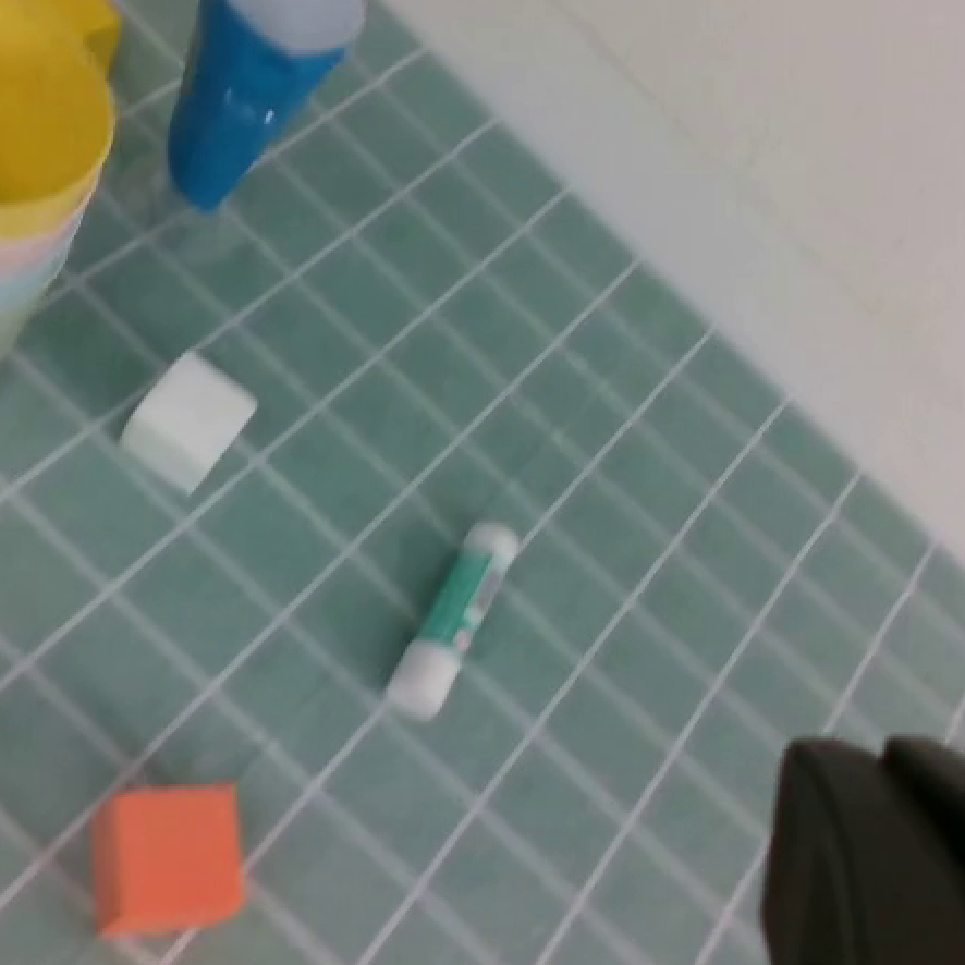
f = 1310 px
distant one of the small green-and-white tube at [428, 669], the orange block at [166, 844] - The small green-and-white tube.
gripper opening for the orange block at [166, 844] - 4 cm.
